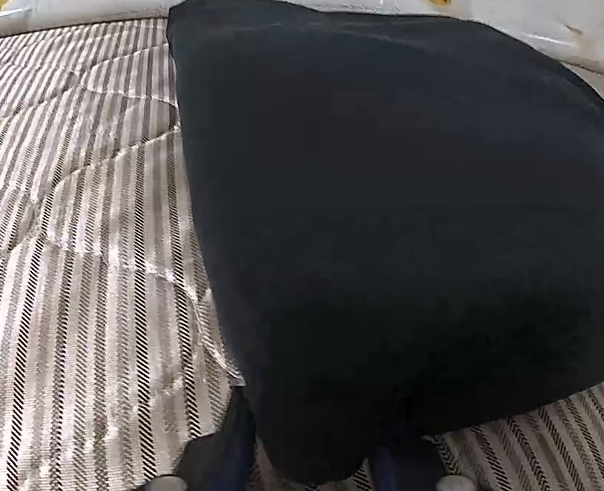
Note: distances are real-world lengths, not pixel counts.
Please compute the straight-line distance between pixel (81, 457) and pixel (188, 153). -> 4.6 in
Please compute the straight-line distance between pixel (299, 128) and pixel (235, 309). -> 3.1 in
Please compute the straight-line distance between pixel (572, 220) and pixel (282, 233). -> 4.1 in
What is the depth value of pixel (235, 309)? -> 4.8 in
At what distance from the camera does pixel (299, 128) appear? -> 6.7 in
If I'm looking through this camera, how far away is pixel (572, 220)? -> 5.7 in
